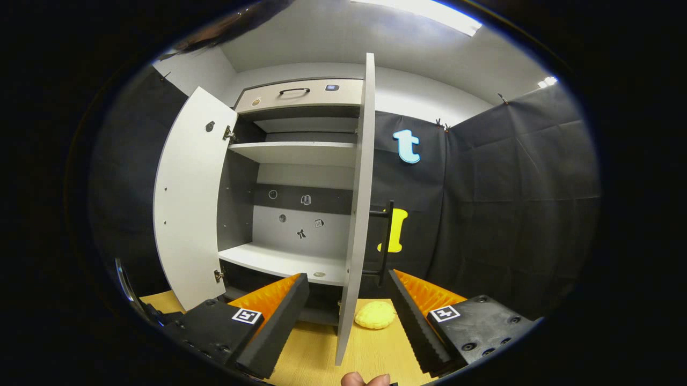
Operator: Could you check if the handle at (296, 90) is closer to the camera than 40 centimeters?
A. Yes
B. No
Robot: B
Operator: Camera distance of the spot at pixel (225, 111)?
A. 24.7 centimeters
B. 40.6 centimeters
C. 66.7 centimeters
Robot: B
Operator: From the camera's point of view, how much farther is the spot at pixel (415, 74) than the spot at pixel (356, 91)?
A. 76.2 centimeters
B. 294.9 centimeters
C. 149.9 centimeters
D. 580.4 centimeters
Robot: A
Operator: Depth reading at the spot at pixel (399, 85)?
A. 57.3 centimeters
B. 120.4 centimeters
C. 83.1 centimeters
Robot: B
